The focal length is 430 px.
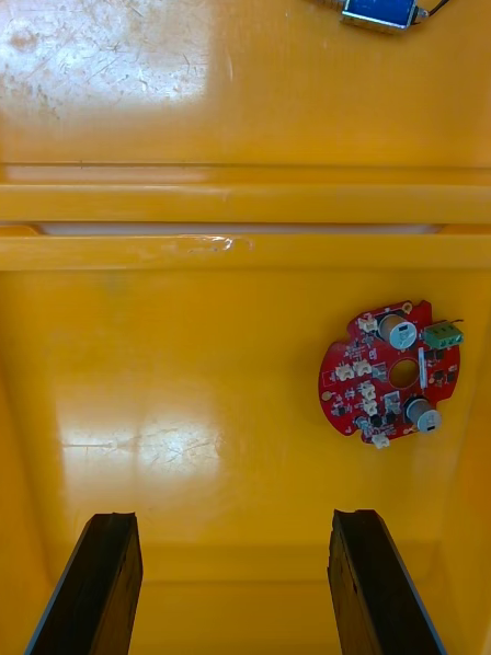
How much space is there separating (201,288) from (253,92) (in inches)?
4.09

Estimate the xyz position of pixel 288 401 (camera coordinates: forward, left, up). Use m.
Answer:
(0.274, -0.027, -0.047)

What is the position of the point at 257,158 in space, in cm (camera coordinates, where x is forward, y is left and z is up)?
(21.9, -0.6, 8.7)

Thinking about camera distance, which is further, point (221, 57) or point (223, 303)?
point (223, 303)

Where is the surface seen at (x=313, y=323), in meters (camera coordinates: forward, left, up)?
(0.254, -0.040, 0.002)

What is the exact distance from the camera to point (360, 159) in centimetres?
22.1

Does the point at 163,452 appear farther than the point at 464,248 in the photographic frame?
Yes

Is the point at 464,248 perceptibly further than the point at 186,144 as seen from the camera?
No

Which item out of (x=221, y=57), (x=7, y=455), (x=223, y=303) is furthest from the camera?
(x=7, y=455)

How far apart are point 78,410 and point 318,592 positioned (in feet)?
0.766

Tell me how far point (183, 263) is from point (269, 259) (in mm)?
35

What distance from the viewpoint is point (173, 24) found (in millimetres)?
196

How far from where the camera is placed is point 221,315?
0.824 feet

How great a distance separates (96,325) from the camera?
0.251 metres

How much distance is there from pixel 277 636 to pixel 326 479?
0.430 feet

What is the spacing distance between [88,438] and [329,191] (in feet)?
0.713

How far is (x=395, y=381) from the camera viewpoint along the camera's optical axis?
267 millimetres

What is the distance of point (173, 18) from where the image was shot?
0.195 metres

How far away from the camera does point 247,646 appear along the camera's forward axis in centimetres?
31.6

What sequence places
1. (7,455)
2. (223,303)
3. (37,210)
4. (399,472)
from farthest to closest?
(399,472)
(7,455)
(223,303)
(37,210)

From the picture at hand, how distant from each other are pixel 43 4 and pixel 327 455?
29.3cm

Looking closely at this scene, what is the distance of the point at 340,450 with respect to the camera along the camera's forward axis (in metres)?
0.289

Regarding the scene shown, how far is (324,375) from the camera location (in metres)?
0.255
